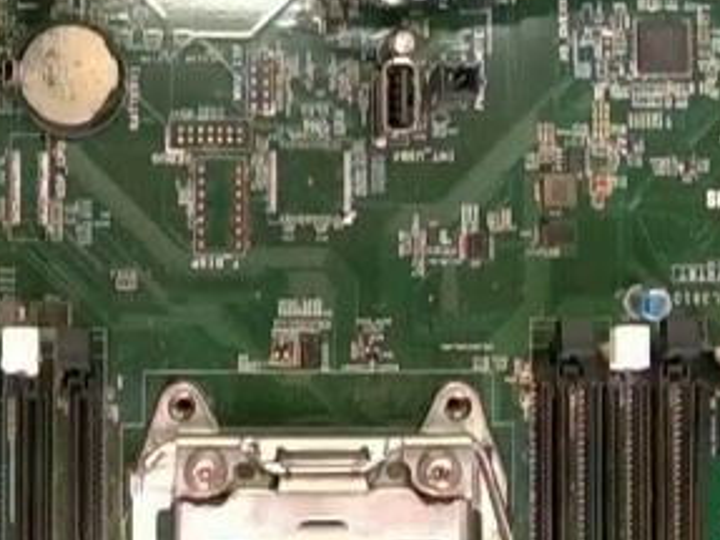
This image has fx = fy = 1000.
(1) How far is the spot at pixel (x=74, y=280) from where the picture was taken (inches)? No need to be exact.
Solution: Its depth is about 8 inches.
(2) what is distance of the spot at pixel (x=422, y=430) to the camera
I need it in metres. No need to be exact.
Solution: Depth: 0.20 metres.
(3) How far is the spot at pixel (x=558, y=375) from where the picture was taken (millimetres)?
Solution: Its depth is about 203 millimetres.
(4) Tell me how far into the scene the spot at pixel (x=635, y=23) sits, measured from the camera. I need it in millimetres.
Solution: 214 millimetres or so.
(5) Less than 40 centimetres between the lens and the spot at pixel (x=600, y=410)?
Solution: yes
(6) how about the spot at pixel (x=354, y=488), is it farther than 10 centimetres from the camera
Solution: yes
